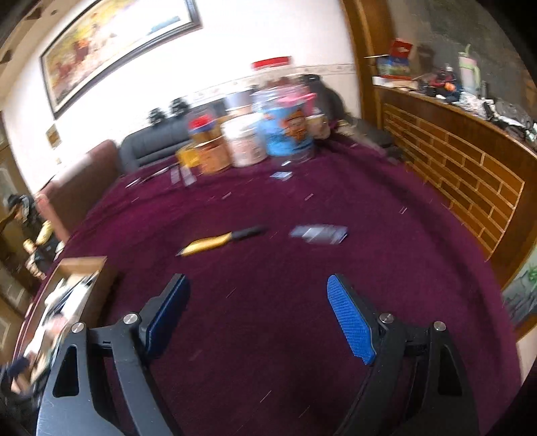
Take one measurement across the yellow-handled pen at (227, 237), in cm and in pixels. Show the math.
True span ≈ 12.6 cm
Opposite edges: (180, 250), (265, 228)
Span in pixels = √((265 − 180)² + (250 − 228)²) = 88 px
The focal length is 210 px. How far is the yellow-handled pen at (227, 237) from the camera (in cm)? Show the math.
Distance = focal length × true span / span in pixels = 210 × 12.6 / 88 = 30.1 cm
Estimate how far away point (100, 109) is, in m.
1.293
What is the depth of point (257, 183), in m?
0.388
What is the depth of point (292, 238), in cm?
26.0
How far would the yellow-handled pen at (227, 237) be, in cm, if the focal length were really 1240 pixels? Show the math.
Distance = focal length × true span / span in pixels = 1240 × 12.6 / 88 = 177.5 cm
